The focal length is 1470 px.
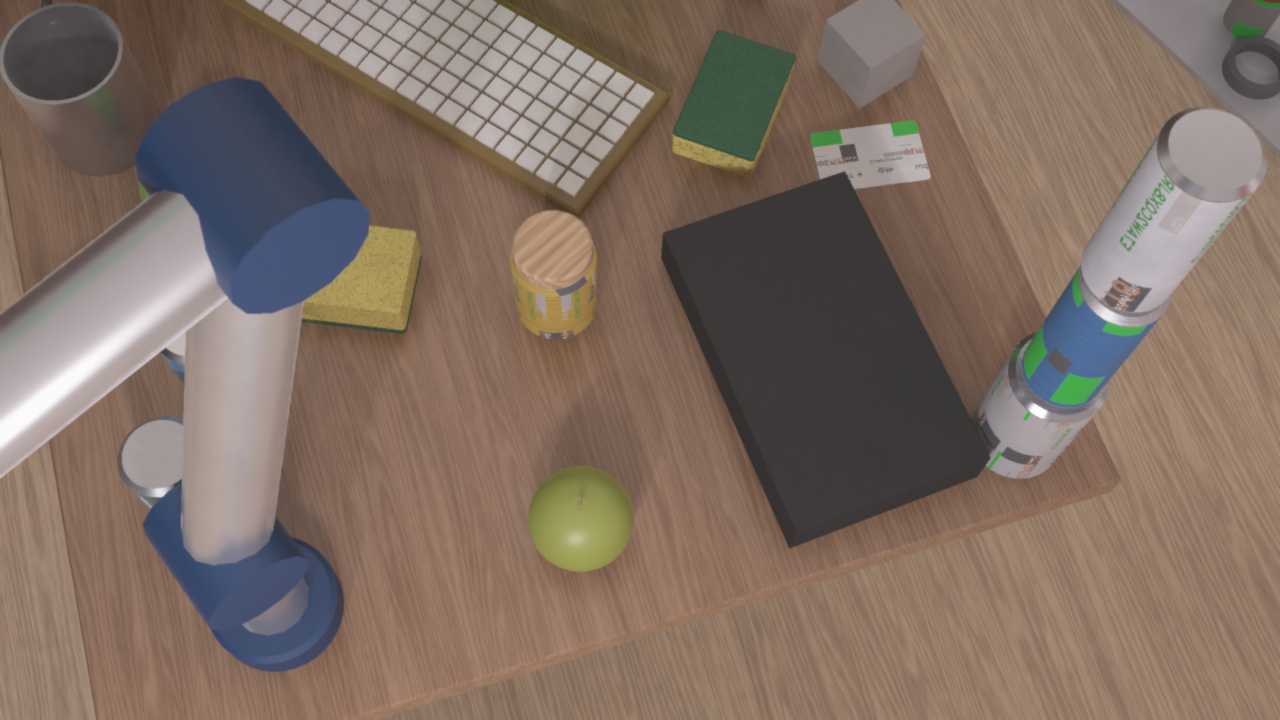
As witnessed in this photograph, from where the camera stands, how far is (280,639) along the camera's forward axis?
3.155ft

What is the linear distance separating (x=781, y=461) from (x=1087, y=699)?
1.08 metres

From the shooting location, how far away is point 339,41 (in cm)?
116.6

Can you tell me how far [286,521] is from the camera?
1029mm

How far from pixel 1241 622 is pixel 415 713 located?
108.8 centimetres

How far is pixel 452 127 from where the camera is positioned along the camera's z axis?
1140mm

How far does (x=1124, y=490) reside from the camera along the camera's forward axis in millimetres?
2010

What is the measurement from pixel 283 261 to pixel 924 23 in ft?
6.17

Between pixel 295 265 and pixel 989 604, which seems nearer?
pixel 295 265

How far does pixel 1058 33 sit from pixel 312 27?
147.7 centimetres

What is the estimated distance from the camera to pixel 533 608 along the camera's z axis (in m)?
1.01

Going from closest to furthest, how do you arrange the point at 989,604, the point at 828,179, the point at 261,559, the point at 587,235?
1. the point at 261,559
2. the point at 587,235
3. the point at 828,179
4. the point at 989,604

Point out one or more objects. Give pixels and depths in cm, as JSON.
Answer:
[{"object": "card", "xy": [872, 154], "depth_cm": 115.2}, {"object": "mug", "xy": [70, 68], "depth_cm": 113.6}]

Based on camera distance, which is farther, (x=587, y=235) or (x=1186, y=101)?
(x=1186, y=101)

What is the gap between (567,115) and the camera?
3.757 feet

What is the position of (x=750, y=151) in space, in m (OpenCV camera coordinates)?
(0.084, -0.158, 1.116)

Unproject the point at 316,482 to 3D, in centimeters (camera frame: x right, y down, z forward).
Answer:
(-22.9, 8.7, 104.0)

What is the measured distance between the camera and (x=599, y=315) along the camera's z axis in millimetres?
1095
